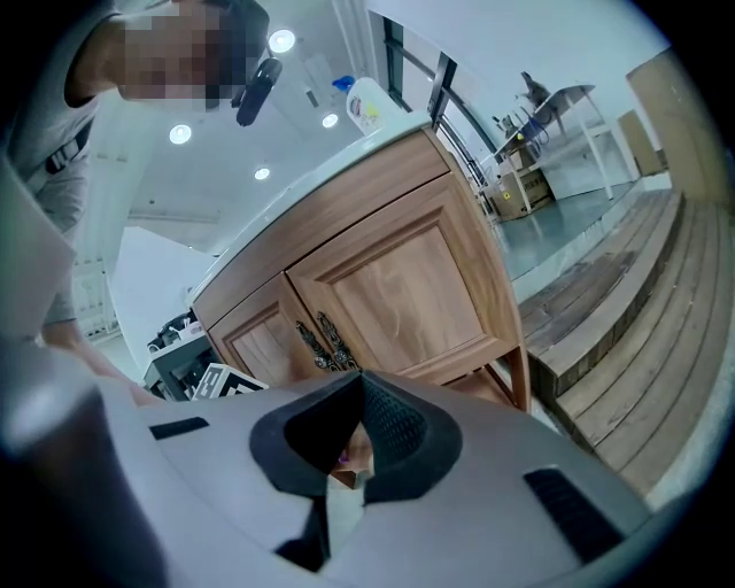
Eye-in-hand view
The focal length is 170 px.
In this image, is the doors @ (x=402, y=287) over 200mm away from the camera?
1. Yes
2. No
1
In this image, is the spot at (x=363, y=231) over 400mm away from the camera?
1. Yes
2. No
2
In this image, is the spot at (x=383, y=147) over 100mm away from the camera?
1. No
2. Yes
2
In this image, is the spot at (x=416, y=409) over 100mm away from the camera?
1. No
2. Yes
1
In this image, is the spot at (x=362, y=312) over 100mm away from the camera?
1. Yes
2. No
1
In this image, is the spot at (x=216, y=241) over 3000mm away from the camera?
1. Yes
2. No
1
